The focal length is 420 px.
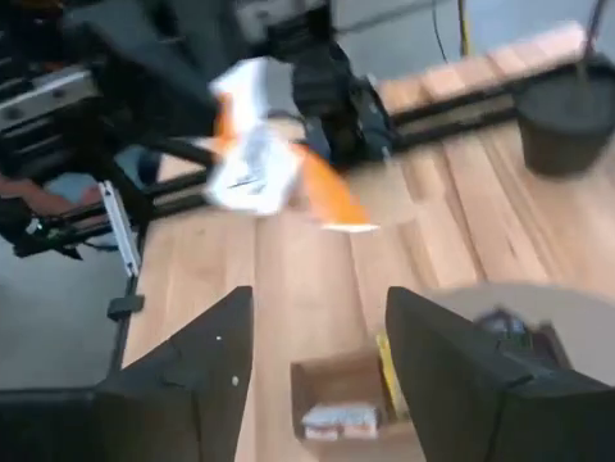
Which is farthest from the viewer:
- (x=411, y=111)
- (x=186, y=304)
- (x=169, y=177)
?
(x=169, y=177)

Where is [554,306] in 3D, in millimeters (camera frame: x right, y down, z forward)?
(257, 78, 444)

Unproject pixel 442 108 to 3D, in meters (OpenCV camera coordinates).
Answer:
(0.206, -0.188, 0.649)

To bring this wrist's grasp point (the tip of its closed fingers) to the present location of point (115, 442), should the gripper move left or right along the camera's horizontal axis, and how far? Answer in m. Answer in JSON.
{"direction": "left", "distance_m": 0.021}

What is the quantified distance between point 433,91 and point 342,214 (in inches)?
25.18

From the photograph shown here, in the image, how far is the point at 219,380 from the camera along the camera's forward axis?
6.8 cm

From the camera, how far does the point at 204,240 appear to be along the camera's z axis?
2.124 feet

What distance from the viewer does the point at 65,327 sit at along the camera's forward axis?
1720 mm

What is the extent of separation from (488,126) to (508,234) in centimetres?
19.3

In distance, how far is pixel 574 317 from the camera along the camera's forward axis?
16.98 inches

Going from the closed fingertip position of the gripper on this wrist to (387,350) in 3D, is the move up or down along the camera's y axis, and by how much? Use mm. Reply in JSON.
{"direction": "down", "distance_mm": 95}

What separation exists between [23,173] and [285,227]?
44.4cm

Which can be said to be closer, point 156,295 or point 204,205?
point 156,295

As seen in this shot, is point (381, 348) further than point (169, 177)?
No

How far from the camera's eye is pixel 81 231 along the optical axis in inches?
28.66

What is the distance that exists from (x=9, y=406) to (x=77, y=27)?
16.6 centimetres

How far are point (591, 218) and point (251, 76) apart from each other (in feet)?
1.639

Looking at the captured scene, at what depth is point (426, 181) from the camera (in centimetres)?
59.4

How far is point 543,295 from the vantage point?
45.3 centimetres

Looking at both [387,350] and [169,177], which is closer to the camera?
[387,350]

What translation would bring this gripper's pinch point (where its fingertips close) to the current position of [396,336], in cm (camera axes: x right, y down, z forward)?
(1.7, 0.6, -1.0)

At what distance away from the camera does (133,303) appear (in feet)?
1.967

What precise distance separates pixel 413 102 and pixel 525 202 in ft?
0.870

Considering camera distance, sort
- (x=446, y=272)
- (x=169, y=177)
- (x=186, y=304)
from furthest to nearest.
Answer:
1. (x=169, y=177)
2. (x=186, y=304)
3. (x=446, y=272)

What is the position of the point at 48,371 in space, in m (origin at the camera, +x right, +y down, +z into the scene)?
(-1.050, 0.568, 1.608)

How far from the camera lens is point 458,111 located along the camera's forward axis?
2.120 feet

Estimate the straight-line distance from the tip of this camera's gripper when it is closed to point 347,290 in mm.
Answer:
420
